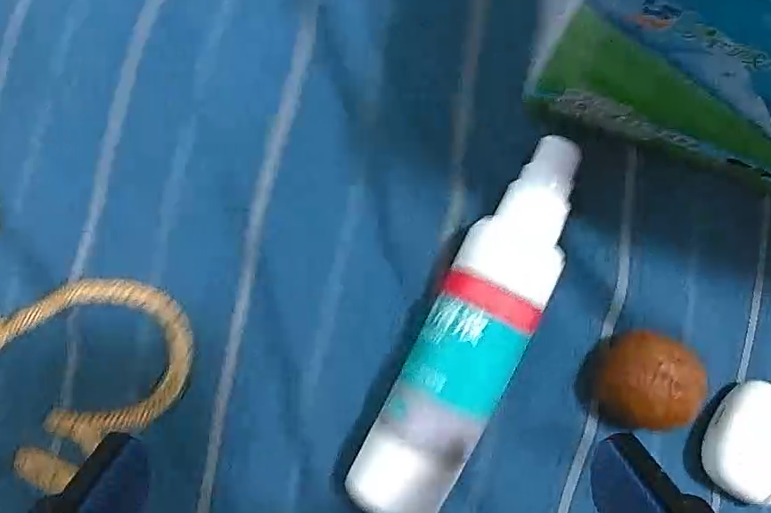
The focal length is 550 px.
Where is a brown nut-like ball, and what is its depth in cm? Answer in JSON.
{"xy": [645, 381], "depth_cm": 15.7}
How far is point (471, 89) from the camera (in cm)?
18.0
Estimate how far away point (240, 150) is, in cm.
18.3
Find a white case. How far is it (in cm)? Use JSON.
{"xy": [757, 443], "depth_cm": 15.8}
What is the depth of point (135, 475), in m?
0.097
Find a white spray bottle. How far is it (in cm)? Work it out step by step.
Position in the image: (463, 332)
Endpoints: (430, 310), (523, 355)
Size in the image = √((523 − 430)² + (355 − 310)²) = 103 px
True size ≈ 3.1 cm
Distance = focal length × true size / size in the image = 550 × 3.1 / 103 = 16.6 cm
